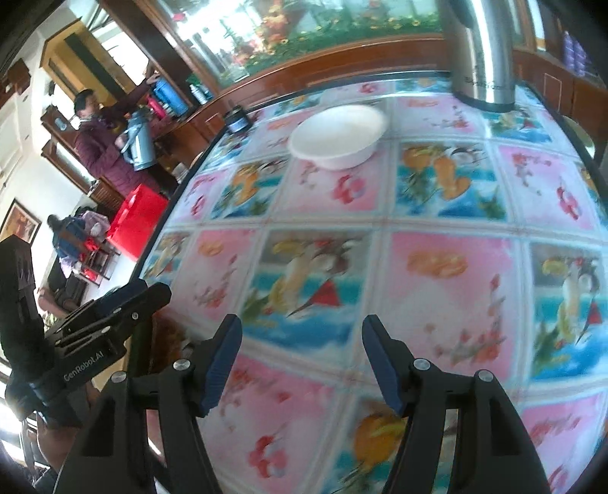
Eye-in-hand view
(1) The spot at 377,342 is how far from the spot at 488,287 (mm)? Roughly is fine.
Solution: Roughly 133 millimeters.
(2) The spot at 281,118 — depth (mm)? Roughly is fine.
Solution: Approximately 442 millimeters.
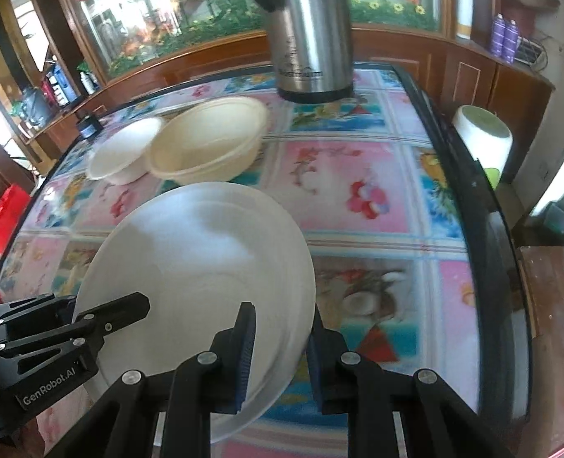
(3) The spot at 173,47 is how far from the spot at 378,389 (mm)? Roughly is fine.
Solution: Roughly 1409 millimeters.
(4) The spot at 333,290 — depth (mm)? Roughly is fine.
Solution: Approximately 178 millimeters.
